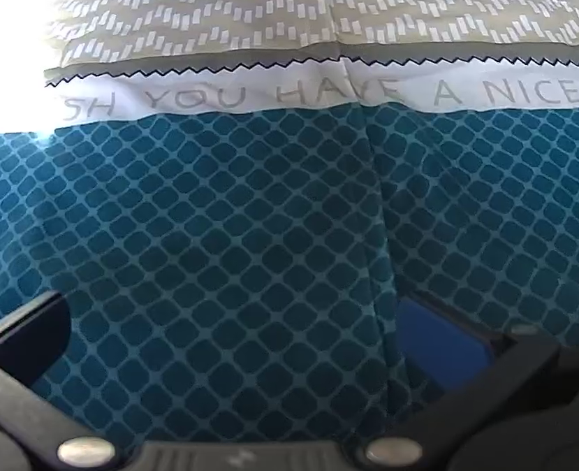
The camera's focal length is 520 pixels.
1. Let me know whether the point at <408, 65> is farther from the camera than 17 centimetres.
yes
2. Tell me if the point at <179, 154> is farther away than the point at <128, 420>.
yes
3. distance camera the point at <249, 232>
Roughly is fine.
20 centimetres
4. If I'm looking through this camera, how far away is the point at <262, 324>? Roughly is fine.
18 centimetres
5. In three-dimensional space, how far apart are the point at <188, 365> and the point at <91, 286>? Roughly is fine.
5 centimetres
